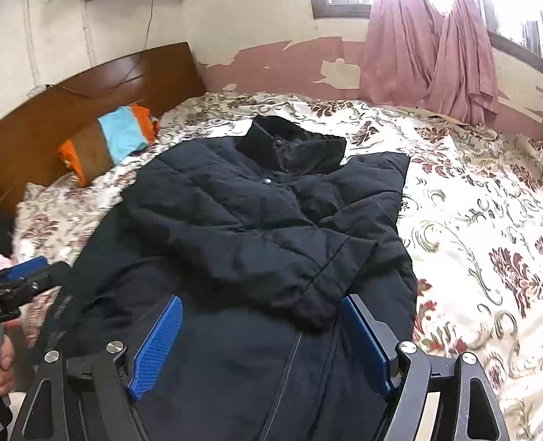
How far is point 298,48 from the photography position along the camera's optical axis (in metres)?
1.033

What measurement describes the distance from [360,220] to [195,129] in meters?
0.999

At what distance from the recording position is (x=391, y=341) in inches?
2.92

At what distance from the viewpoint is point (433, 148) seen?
57.5cm

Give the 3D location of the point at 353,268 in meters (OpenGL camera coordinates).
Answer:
(0.091, -0.052, -0.251)

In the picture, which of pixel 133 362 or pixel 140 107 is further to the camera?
pixel 140 107

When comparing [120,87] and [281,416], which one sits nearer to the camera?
[281,416]

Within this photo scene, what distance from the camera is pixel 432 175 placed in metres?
0.355

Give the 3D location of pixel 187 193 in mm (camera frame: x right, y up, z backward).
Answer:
(-135, 45, -370)

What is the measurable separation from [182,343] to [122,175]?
2.527 feet

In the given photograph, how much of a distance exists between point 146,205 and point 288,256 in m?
0.242

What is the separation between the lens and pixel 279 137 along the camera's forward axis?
0.514 m

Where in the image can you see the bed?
(493,213)

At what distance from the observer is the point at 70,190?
2.360ft

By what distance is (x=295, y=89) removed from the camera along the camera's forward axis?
1.210 m

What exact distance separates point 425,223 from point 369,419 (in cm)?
25.5

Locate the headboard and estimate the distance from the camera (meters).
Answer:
(73, 111), 0.774 meters

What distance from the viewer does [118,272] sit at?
30.2 centimetres
